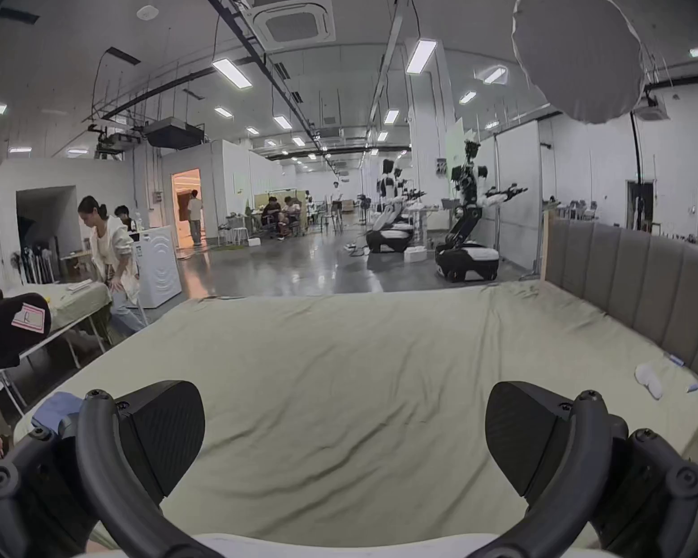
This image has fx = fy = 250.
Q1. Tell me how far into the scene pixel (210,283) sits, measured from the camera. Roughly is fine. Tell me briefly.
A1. 3.2 metres, roughly.

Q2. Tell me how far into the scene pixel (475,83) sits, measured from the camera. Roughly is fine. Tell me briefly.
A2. 5.8 metres, roughly.

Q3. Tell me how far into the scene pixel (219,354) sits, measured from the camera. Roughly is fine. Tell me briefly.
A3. 0.7 metres, roughly.

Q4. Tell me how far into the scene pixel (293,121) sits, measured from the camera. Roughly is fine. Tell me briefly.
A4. 7.2 metres, roughly.

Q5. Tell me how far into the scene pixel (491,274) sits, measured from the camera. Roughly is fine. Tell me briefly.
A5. 2.5 metres, roughly.

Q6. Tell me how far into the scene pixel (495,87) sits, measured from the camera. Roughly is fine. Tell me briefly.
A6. 5.8 metres, roughly.

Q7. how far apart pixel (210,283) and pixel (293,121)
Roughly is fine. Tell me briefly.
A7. Around 6.6 metres, point to point.

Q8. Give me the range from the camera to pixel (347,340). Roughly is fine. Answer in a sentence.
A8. It's about 0.8 metres away.

